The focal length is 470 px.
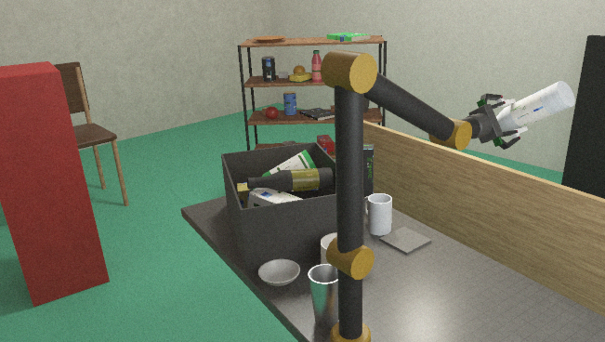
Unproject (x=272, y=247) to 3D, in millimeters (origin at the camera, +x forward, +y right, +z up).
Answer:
(1123, -70, -183)

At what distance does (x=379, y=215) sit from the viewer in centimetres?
124.4

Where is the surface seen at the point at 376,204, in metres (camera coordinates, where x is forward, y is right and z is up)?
(1.235, 0.197, -0.090)

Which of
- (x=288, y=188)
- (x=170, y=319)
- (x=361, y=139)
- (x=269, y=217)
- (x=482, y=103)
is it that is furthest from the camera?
(x=170, y=319)

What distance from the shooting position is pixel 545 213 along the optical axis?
119.9cm

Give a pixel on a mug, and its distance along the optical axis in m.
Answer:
(378, 213), 1.243 m

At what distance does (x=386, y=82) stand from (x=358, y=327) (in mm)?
440

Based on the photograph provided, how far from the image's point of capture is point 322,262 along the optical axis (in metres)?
1.08

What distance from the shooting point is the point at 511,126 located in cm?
107.0

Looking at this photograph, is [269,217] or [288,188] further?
[288,188]

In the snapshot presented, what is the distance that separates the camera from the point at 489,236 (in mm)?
1372

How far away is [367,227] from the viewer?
51.66 inches

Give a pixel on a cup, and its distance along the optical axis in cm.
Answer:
[324,295], 90.0 cm

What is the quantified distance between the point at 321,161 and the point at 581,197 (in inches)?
27.78

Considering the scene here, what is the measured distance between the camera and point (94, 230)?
2.10 metres

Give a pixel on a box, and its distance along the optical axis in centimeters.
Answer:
(368, 170), 134.2 centimeters

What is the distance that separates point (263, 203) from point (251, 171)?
0.815 ft

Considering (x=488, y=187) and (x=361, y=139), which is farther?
(x=488, y=187)

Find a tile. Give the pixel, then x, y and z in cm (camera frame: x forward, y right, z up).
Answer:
(405, 241), at (121.7, 26.9, -18.3)

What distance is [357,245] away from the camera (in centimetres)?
78.5

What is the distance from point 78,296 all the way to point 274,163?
125.2cm
